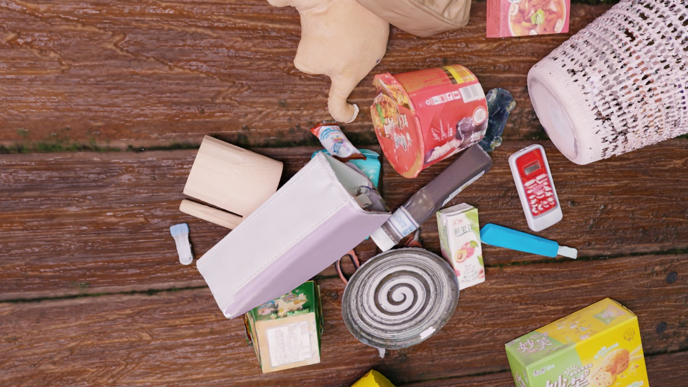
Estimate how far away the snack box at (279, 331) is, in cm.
68.7
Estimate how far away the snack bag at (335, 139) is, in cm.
63.9
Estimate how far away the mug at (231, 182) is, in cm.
64.2
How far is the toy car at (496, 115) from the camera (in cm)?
70.6
